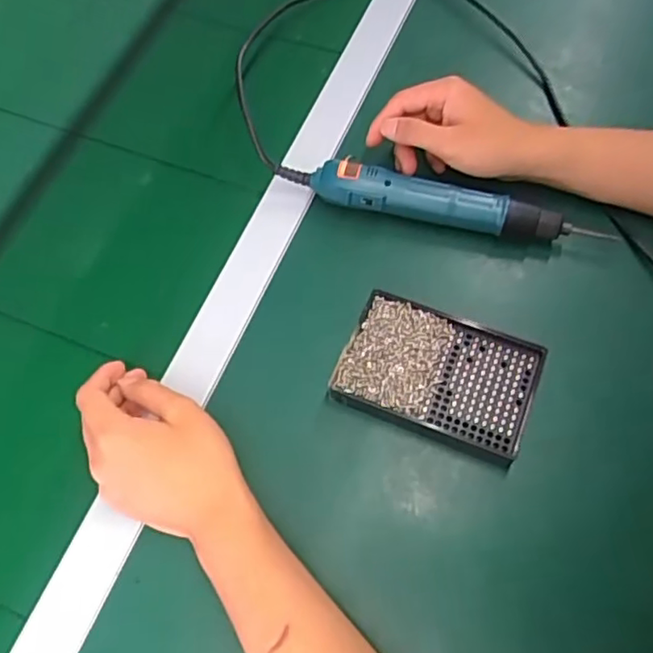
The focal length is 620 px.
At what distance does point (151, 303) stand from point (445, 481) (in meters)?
0.282

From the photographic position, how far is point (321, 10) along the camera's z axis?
0.620 m

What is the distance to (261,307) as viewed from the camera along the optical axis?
1.624 ft

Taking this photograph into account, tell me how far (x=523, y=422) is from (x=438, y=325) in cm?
9.2

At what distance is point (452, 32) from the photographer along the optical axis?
60.8 cm

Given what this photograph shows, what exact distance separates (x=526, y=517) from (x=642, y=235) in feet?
0.842

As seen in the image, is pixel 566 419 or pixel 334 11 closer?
pixel 566 419

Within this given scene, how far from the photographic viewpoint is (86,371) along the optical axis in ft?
1.630

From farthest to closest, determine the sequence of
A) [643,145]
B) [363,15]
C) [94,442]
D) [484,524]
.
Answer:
[363,15] → [643,145] → [484,524] → [94,442]

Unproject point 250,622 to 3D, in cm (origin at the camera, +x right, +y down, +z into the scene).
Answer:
(-4.4, 17.0, 35.5)

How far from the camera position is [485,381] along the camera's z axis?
0.451 meters

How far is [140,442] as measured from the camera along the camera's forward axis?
38.6 centimetres

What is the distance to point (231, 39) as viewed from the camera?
0.673 meters

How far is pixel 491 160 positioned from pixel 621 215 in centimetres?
12.2

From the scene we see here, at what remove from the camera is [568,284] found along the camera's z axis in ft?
1.629

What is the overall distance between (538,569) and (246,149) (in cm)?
41.7

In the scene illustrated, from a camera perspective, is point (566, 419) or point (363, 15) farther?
point (363, 15)

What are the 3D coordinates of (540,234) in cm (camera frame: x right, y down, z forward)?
(17.3, -7.4, 49.9)

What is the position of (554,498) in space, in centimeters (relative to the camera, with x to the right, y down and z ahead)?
(15.9, 12.0, 43.2)

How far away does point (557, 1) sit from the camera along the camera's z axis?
629 millimetres

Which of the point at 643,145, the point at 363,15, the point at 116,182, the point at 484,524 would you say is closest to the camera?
the point at 484,524

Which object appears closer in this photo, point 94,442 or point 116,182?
point 94,442

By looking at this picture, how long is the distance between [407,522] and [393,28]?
1.568ft
